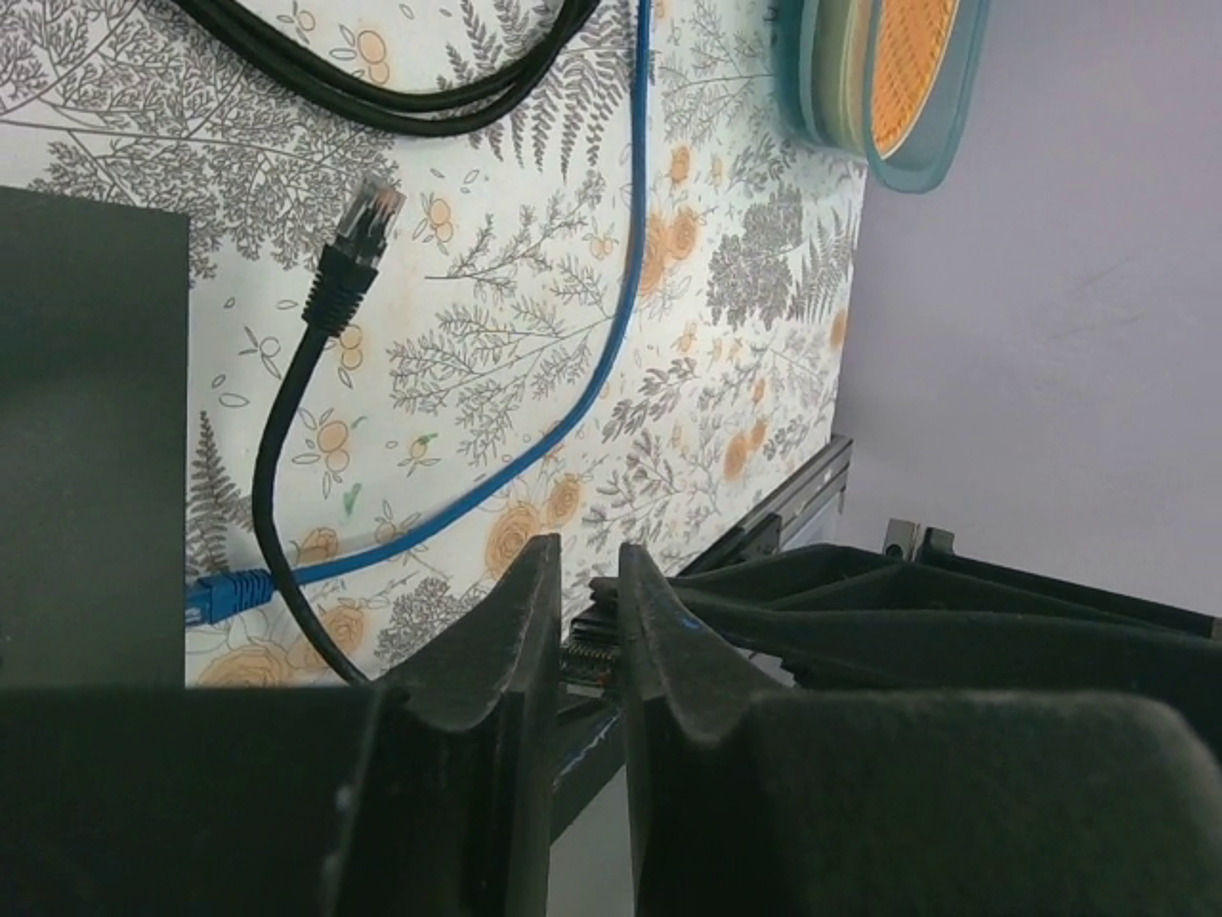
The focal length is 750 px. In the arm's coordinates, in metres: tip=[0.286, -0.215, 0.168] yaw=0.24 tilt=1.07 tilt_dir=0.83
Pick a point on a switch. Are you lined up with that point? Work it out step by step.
Switch: pixel (86, 440)
Spot straight below the gripper: (185, 425)
Error right in the image ~ -0.035 m
Error up in the image ~ 0.011 m
Image right, in the arm's axes = (cos(yaw), sin(yaw)) = (cos(0.24), sin(0.24)) = (0.971, 0.238)
Image up, in the arm's axes = (-sin(yaw), cos(yaw)) = (-0.238, 0.971)
Move = error right * image right + error up * image up = -0.035 * (0.971, 0.238) + 0.011 * (-0.238, 0.971) = (-0.037, 0.002) m
Target = tip + move = (0.286, -0.215) + (-0.037, 0.002) = (0.249, -0.213) m
Distance to move = sqrt((-0.037)**2 + 0.002**2) = 0.037 m
Lined up (within 0.02 m)? 0.037 >= 0.02, so no
